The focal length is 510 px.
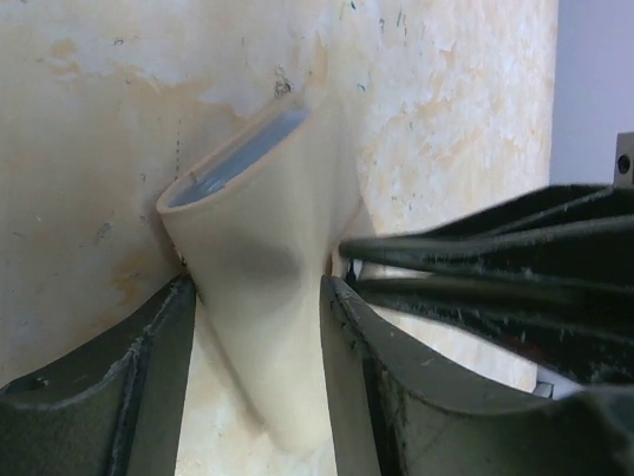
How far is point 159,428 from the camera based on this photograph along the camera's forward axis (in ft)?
0.310

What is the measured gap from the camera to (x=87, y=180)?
12.1cm

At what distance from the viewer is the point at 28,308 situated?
11.1 cm

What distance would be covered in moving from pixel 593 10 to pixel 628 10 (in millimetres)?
32

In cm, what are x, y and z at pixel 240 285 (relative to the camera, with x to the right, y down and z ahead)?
(-2.4, 1.4, 15.4)

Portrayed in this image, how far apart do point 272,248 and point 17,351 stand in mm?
74

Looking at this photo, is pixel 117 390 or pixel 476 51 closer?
pixel 117 390

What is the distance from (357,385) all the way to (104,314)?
0.237ft

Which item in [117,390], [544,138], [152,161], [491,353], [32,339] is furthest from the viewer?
[544,138]

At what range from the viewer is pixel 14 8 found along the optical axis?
102 millimetres

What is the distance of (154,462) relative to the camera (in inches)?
3.55

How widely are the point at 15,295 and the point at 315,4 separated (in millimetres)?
149

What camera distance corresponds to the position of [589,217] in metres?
0.159

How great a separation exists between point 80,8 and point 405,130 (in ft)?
0.599

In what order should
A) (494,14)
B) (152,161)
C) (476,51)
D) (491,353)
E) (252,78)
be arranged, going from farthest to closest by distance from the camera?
1. (491,353)
2. (494,14)
3. (476,51)
4. (252,78)
5. (152,161)

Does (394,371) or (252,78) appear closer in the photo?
(394,371)

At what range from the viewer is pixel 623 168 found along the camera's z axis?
0.181 meters

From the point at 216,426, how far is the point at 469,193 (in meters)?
0.248

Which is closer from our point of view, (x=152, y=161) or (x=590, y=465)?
(x=590, y=465)

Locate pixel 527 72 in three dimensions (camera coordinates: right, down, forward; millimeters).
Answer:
(178, -142, 455)

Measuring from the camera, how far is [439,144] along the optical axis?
306mm

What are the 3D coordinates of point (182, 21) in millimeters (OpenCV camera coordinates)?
(-39, -62, 140)

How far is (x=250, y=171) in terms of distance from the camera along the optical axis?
143 millimetres
